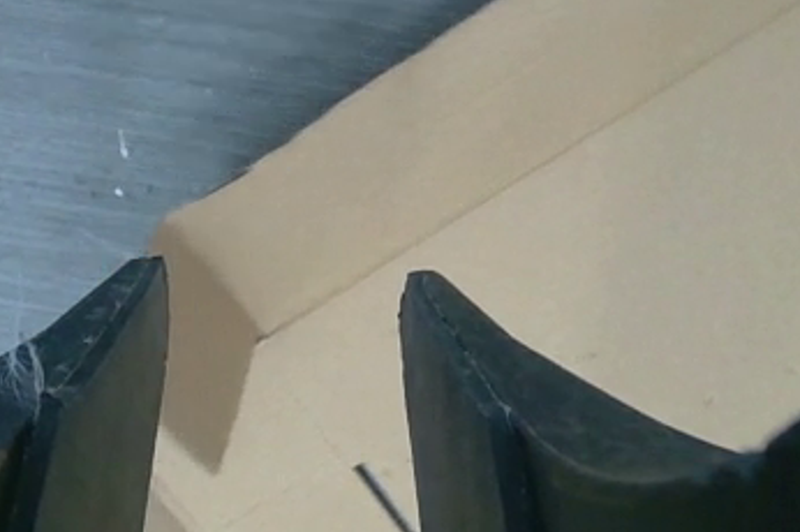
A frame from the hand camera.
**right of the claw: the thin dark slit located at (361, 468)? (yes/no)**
yes

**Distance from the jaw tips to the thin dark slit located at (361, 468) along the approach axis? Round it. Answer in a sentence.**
For the fingertips to be even with the thin dark slit located at (361, 468), the arm must advance 0.05 metres.

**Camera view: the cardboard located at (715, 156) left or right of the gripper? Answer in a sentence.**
The side of the gripper that the cardboard located at (715, 156) is on is the right.

